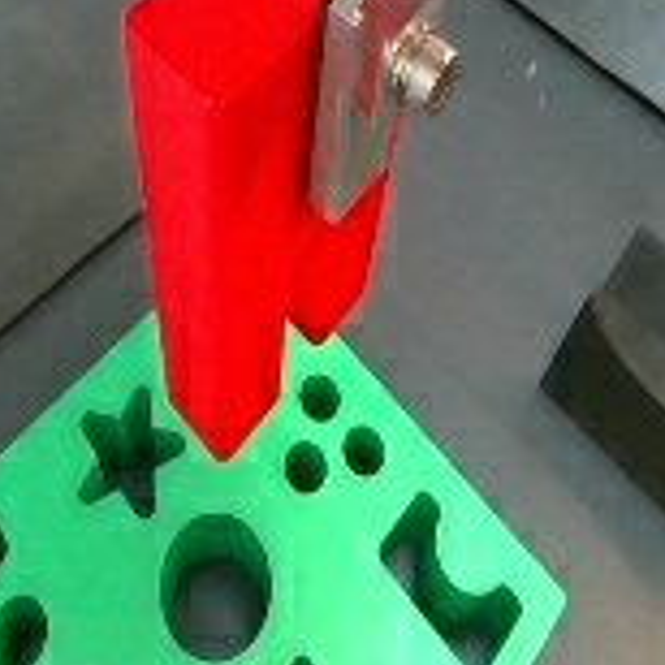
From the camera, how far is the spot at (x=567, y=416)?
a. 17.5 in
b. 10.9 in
a
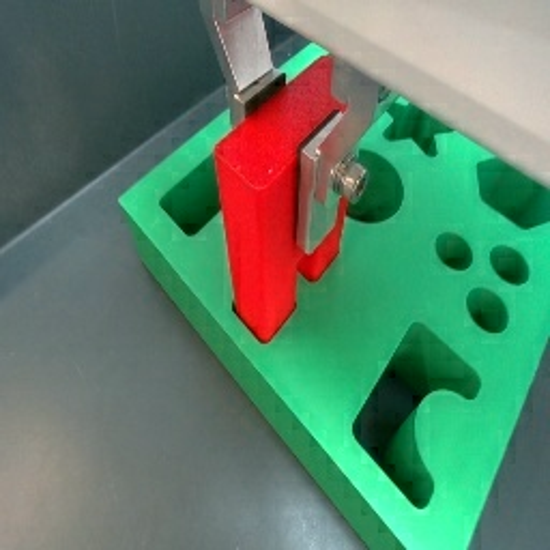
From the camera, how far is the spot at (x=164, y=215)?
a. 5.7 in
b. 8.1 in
b
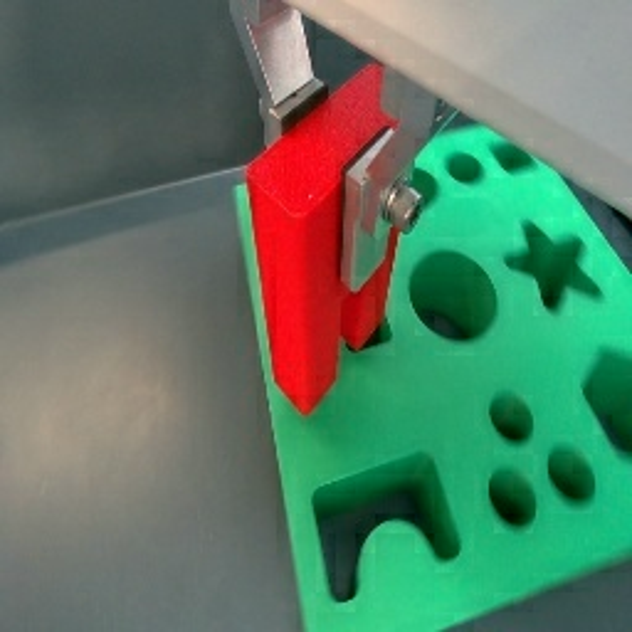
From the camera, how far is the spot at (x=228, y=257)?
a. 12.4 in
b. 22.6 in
a
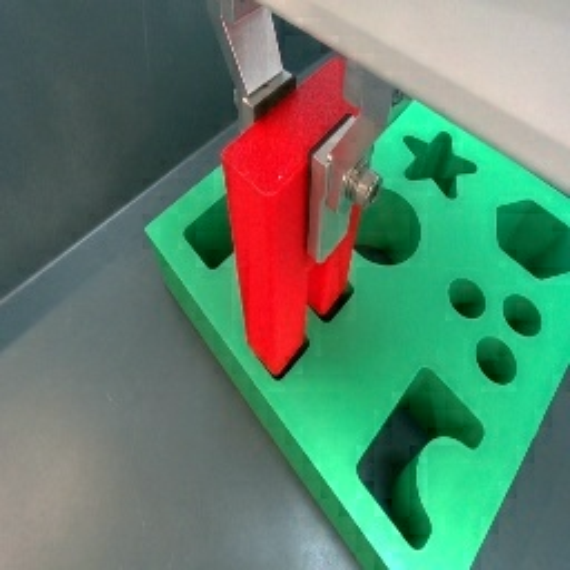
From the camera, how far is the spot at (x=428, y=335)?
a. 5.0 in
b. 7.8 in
b
